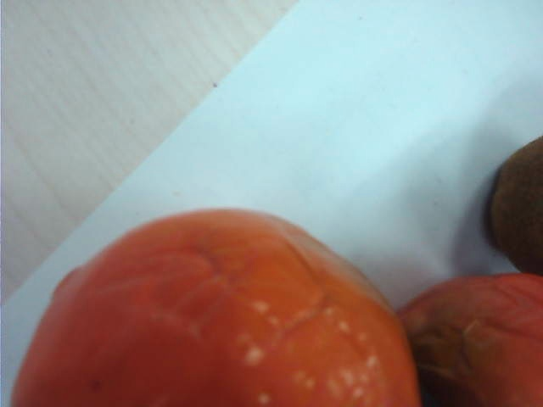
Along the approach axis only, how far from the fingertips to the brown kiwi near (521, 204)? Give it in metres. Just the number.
0.054
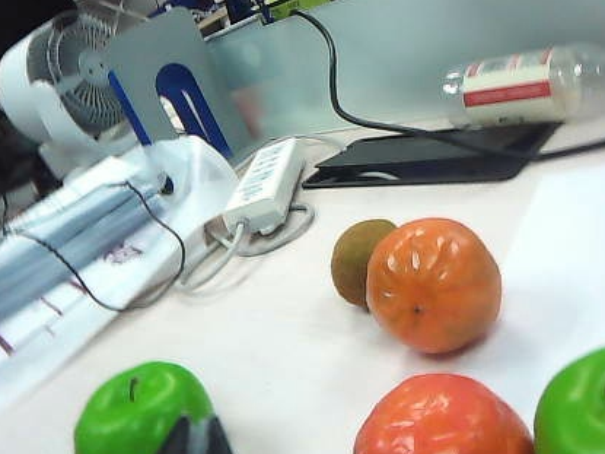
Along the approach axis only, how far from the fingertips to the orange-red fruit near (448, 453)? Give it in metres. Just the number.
0.095
